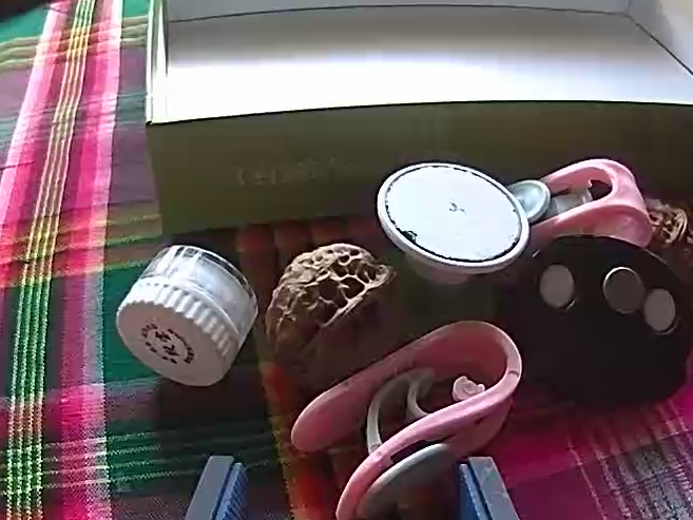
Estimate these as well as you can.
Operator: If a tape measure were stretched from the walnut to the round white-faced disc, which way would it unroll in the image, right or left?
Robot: right
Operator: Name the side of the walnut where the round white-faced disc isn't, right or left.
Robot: left
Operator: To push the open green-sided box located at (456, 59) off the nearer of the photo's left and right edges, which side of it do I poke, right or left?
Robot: left
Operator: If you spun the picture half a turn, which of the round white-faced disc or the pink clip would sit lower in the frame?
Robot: the round white-faced disc
